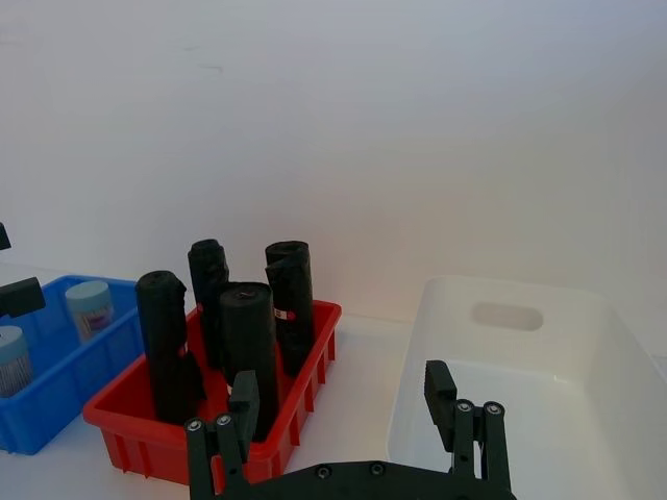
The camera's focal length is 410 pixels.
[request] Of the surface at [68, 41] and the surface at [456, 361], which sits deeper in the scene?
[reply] The surface at [68, 41].
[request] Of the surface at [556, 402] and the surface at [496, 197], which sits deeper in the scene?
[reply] The surface at [496, 197].
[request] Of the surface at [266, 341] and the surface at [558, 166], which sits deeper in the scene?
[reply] The surface at [558, 166].
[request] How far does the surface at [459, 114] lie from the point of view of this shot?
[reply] That's 48.2 cm.
